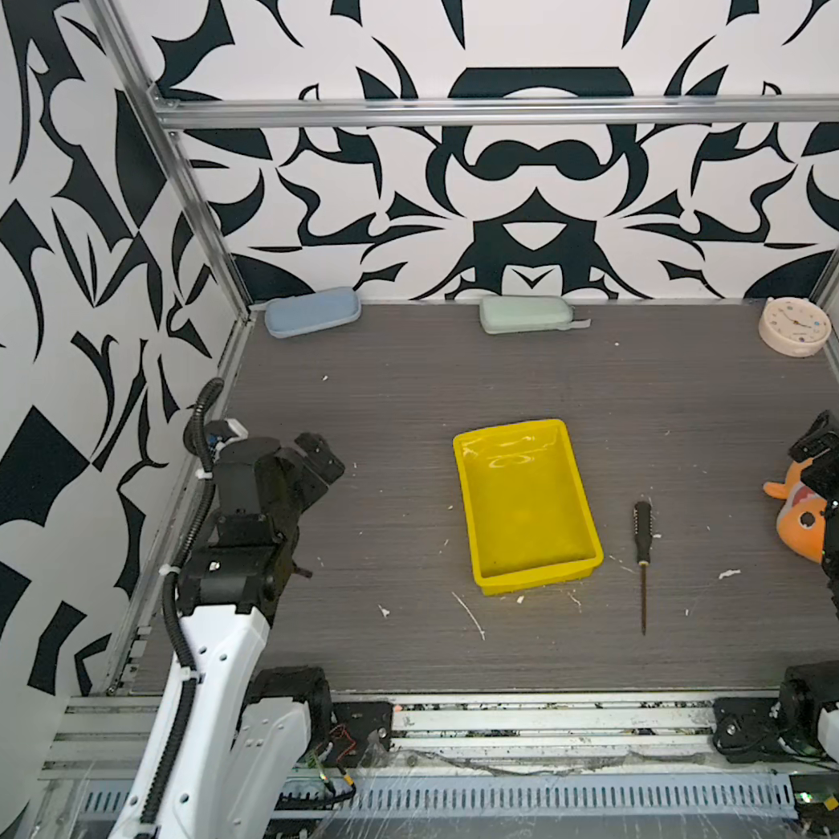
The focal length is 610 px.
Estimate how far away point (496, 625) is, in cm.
84.1
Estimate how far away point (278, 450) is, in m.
0.600
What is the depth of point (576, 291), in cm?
126.3
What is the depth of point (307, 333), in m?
1.177
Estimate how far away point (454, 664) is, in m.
0.811
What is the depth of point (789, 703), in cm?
67.5
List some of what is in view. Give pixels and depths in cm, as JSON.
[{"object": "black handled screwdriver", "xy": [641, 517], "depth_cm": 92.3}, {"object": "yellow plastic bin", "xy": [528, 521], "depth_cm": 93.0}, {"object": "pink round clock", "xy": [793, 326], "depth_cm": 116.5}, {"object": "green eyeglass case", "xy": [498, 315], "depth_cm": 117.1}]
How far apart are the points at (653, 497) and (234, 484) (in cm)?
63.6
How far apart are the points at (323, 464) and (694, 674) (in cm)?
55.2
